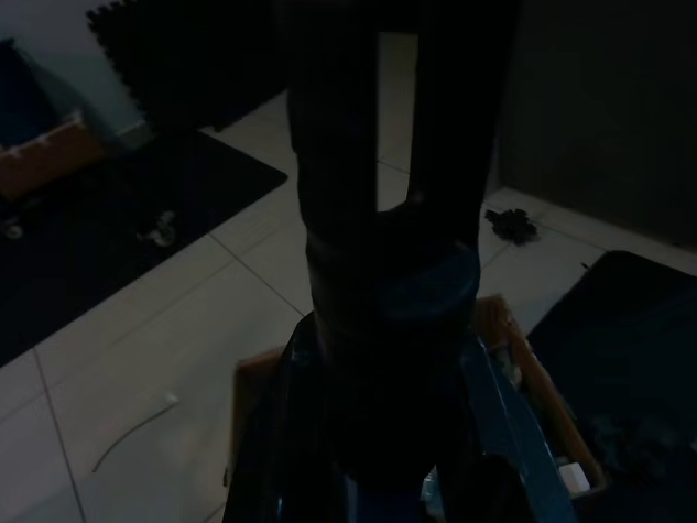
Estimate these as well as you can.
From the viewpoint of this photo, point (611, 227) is 90cm away.
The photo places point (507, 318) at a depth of 62cm.
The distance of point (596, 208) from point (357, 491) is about 100cm.
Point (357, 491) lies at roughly 7cm from the camera.
